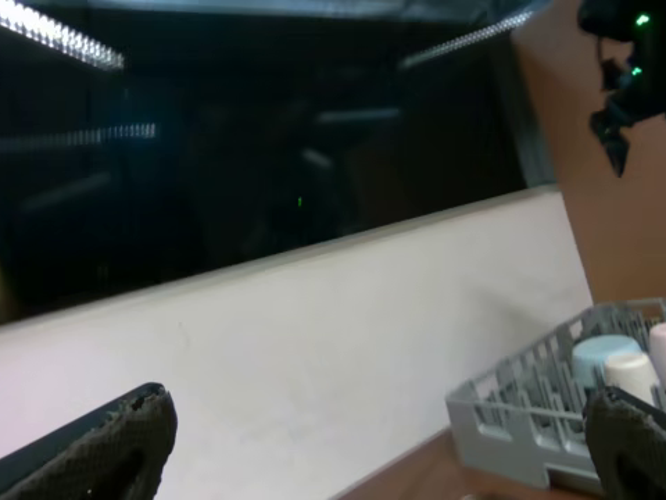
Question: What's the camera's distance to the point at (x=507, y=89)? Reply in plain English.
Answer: 113.9 centimetres, roughly.

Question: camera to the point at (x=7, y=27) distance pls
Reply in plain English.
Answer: Maybe 67.6 centimetres.

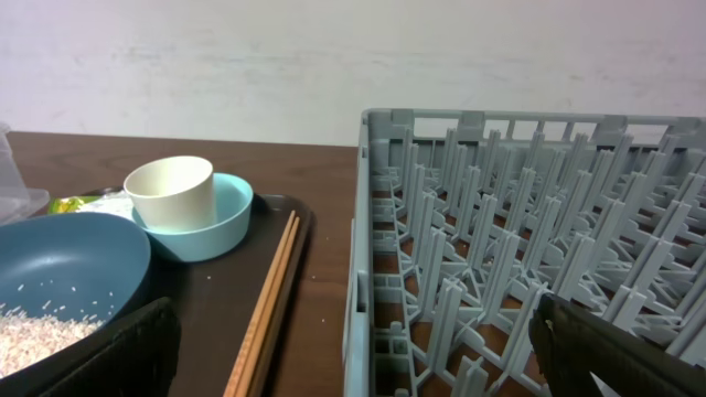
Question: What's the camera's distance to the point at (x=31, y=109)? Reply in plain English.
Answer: 64.0 centimetres, roughly.

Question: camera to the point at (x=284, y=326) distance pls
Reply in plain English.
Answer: Maybe 29.3 centimetres.

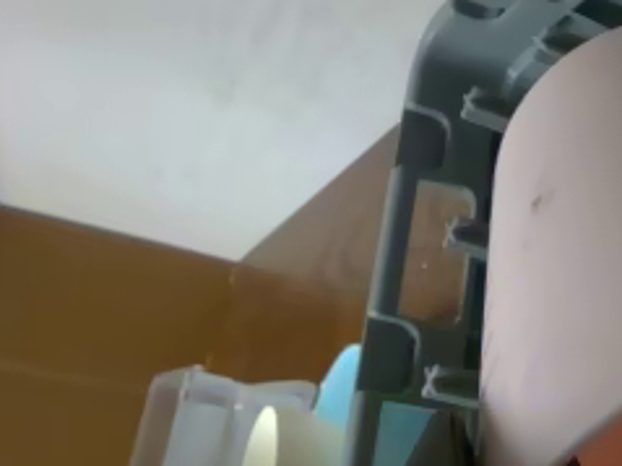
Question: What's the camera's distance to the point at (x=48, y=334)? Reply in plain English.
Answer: 130.0 centimetres, roughly.

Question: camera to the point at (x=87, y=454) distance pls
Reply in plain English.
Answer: Maybe 127.8 centimetres.

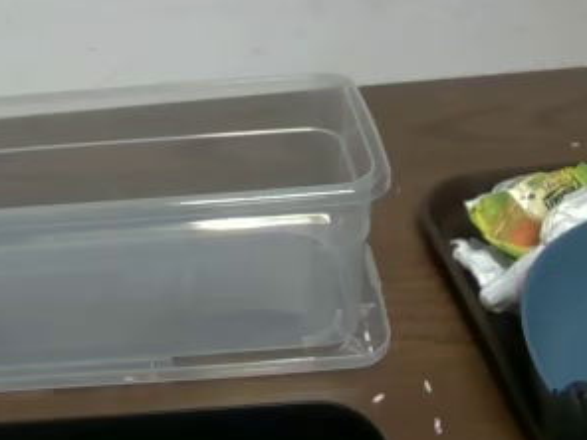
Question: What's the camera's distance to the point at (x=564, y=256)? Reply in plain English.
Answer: 31.8 centimetres, roughly.

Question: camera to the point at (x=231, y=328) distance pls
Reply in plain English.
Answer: Maybe 32.1 centimetres.

